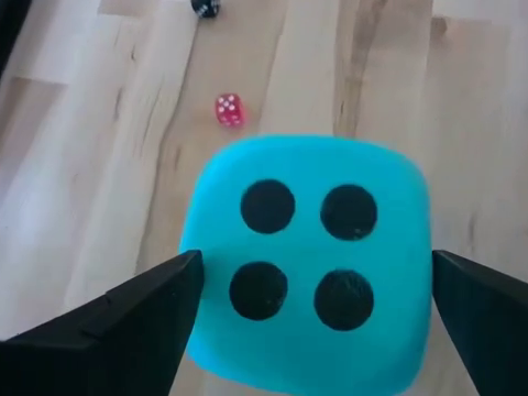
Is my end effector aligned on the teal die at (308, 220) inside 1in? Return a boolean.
True
